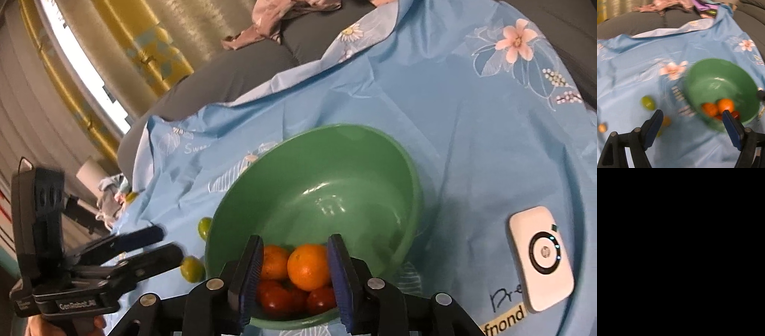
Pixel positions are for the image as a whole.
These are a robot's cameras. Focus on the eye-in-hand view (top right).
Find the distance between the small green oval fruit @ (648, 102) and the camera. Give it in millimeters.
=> 220 millimeters
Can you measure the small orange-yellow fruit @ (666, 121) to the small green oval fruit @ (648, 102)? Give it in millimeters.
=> 65 millimeters
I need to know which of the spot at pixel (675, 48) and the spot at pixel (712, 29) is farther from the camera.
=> the spot at pixel (712, 29)
